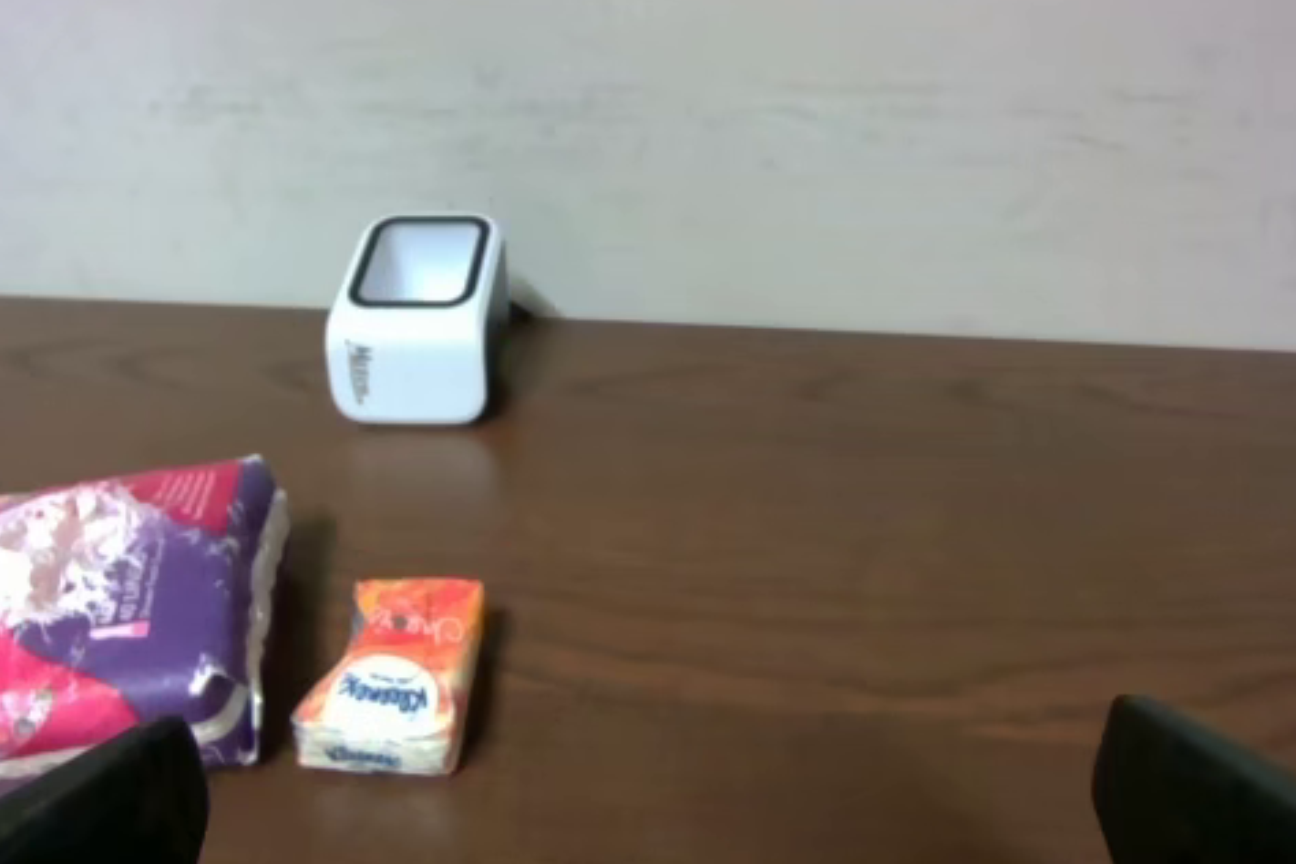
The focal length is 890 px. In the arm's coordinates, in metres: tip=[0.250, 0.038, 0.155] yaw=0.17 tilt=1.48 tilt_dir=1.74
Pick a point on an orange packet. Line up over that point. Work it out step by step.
Orange packet: at (378, 720)
Where the gripper would land: below the image
Gap right in the image ≈ -0.085 m
Gap up in the image ≈ 0.137 m
Image right, in the arm's axes = (cos(yaw), sin(yaw)) = (cos(0.17), sin(0.17)) = (0.986, 0.169)
Image up, in the arm's axes = (-sin(yaw), cos(yaw)) = (-0.169, 0.986)
Move = gap right × image right + gap up × image up = -0.085 × (0.986, 0.169) + 0.137 × (-0.169, 0.986) = (-0.107, 0.121) m
Target = tip + move = (0.250, 0.038) + (-0.107, 0.121) = (0.143, 0.159) m
Distance to move = √((-0.107)² + 0.121²) = 0.162 m
Lined up before the move (within 0.02 m)? 0.162 ≥ 0.02, so no
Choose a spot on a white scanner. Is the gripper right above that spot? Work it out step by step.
White scanner: at (419, 304)
Where the gripper would land: below the image
Gap right in the image ≈ -0.118 m
Gap up in the image ≈ 0.383 m
Image right, in the arm's axes = (cos(yaw), sin(yaw)) = (cos(0.17), sin(0.17)) = (0.986, 0.169)
Image up, in the arm's axes = (-sin(yaw), cos(yaw)) = (-0.169, 0.986)
Move = gap right × image right + gap up × image up = -0.118 × (0.986, 0.169) + 0.383 × (-0.169, 0.986) = (-0.181, 0.358) m
Target = tip + move = (0.250, 0.038) + (-0.181, 0.358) = (0.069, 0.396) m
Distance to move = √((-0.181)² + 0.358²) = 0.401 m
Lined up (within 0.02 m)? 0.401 ≥ 0.02, so no
